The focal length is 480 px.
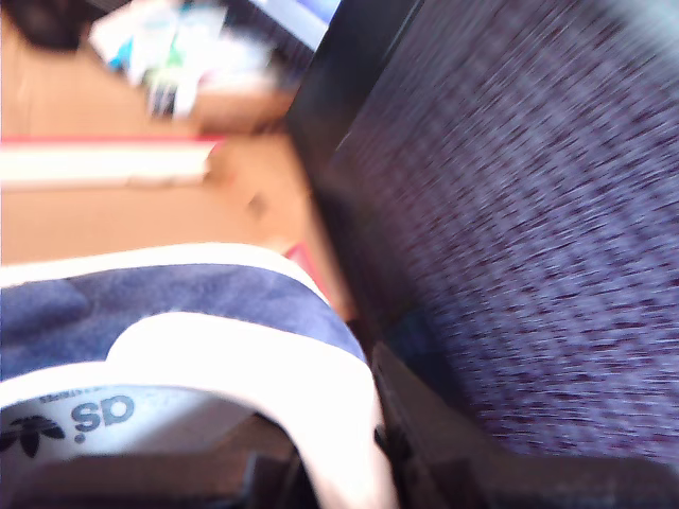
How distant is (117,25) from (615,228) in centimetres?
62.7

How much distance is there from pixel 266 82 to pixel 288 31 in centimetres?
12.5

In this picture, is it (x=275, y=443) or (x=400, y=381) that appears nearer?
(x=275, y=443)

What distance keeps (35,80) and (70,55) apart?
0.068 meters

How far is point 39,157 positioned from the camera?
17.90 inches

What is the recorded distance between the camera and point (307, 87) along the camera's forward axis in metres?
0.444

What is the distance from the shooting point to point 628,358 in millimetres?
210

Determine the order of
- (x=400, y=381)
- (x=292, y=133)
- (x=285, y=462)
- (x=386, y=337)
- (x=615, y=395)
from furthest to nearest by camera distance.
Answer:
(x=292, y=133) → (x=386, y=337) → (x=615, y=395) → (x=400, y=381) → (x=285, y=462)

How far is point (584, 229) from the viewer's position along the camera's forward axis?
226 mm

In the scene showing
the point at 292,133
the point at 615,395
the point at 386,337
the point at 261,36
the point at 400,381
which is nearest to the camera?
the point at 400,381

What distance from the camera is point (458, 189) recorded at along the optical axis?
0.290 meters

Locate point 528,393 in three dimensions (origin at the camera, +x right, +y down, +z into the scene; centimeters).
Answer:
(9.4, 7.2, 24.9)

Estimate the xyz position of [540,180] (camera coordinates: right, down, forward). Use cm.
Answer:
(9.8, -3.7, 24.4)

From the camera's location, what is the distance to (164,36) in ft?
1.850

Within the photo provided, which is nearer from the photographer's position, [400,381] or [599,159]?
[400,381]

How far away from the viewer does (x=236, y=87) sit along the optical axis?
2.015ft

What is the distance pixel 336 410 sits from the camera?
8.3 cm

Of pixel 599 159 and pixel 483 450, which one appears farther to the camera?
pixel 599 159

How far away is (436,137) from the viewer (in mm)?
306

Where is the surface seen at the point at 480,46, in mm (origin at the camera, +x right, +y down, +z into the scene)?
(76, -119, 275)

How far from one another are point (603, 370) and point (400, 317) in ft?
0.456

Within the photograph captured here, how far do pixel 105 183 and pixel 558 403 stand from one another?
451 mm

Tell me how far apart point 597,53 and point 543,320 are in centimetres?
12.7
